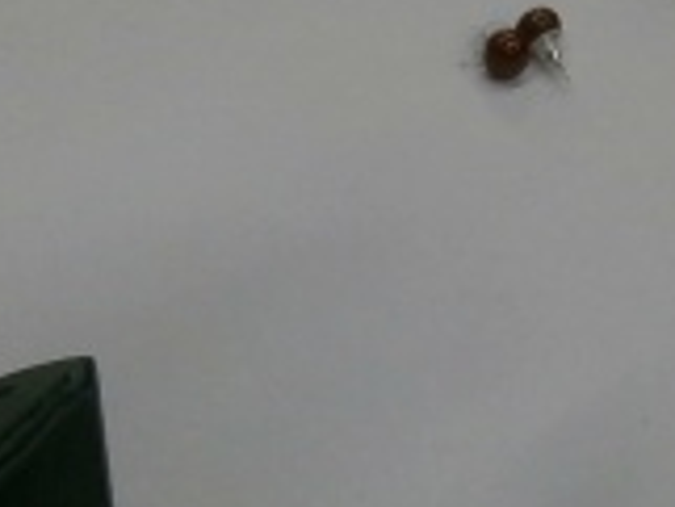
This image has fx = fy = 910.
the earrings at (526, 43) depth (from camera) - 0.214 metres
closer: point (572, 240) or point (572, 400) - Point (572, 400)
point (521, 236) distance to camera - 0.180 metres
